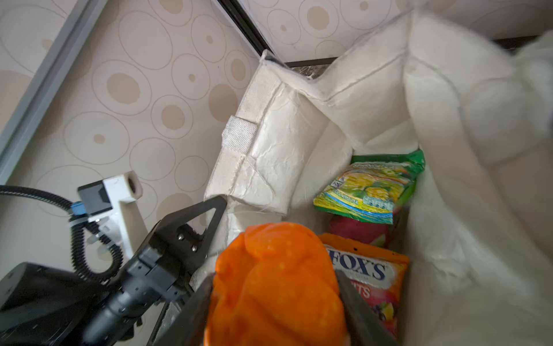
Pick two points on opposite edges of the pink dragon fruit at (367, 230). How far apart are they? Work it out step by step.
True size ≈ 9.5 cm
Edges: (331, 233), (395, 228)
Apparent size = √((395 - 331)² + (233 - 228)²) = 64 px
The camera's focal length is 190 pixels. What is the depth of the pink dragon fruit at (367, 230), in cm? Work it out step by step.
Distance = focal length × true size / apparent size = 190 × 9.5 / 64 = 28.2 cm
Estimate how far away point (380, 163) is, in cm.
33.5
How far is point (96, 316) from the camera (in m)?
0.20
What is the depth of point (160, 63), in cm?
45.6
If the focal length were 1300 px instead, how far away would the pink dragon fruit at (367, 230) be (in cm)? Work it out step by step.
Distance = focal length × true size / apparent size = 1300 × 9.5 / 64 = 193.0 cm
